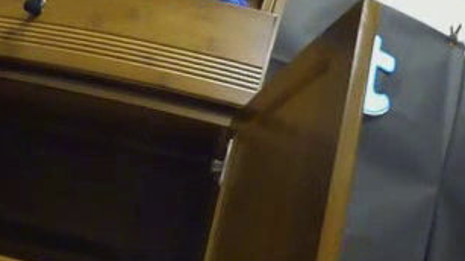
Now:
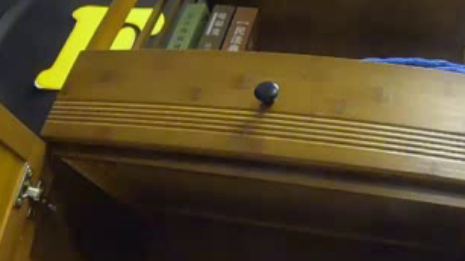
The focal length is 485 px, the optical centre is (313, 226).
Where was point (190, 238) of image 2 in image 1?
out of view
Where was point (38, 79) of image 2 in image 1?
out of view
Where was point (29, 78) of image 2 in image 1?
out of view
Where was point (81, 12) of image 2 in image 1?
out of view
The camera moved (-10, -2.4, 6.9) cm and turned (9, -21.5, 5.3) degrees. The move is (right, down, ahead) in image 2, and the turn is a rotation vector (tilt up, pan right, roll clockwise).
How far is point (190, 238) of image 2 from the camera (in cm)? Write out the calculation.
In image 1: out of view, so can't triangulate
Estimated depth ~ 80.7 cm
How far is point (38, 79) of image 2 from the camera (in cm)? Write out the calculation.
In image 1: out of view, so can't triangulate
Estimated depth ~ 100.6 cm
